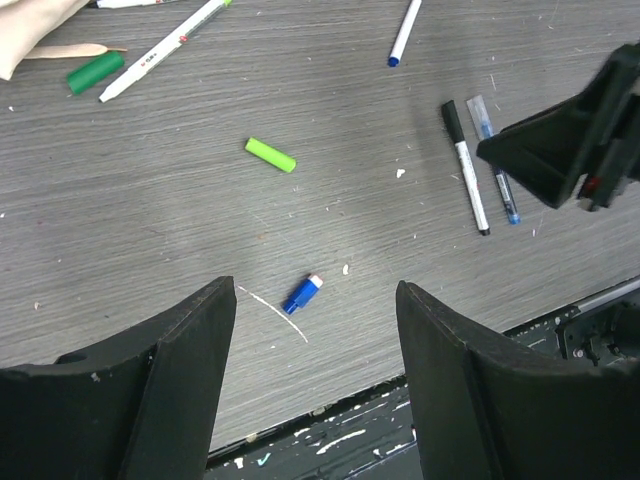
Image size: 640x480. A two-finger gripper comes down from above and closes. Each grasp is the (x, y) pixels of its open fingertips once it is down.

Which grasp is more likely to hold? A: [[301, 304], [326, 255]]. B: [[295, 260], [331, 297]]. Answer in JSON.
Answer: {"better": "B", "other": "finger_hits_object"}

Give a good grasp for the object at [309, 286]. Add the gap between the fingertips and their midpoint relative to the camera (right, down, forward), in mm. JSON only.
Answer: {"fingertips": [[286, 281], [314, 307]], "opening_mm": 35, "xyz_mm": [-16, 45, 338]}

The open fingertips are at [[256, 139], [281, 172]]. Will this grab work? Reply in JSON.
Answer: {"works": false, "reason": "too_narrow"}

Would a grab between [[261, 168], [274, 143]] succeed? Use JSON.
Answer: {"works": true}

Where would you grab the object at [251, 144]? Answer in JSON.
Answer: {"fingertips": [[260, 173], [277, 138]]}

